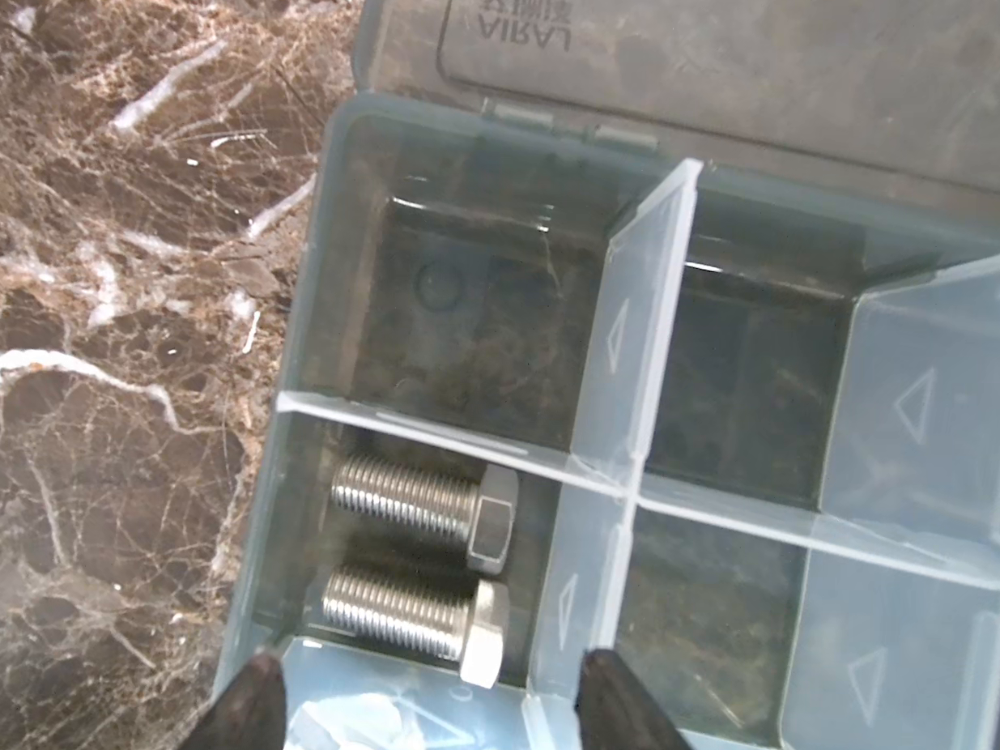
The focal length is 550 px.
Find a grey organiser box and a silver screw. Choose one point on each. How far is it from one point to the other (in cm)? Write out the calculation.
Grey organiser box: at (831, 364), depth ≈ 16.0 cm
Silver screw: at (453, 628), depth ≈ 14.2 cm
Offset in the image plane ≈ 12.9 cm
Depth offset = 16.0 - 14.2 = 1.8 cm
Total distance = √(offset in the image plane² + depth offset²) = √(12.9² + 1.8²) = 13.0 cm
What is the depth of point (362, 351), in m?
0.17
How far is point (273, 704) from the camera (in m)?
0.09
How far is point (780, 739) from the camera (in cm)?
15.5
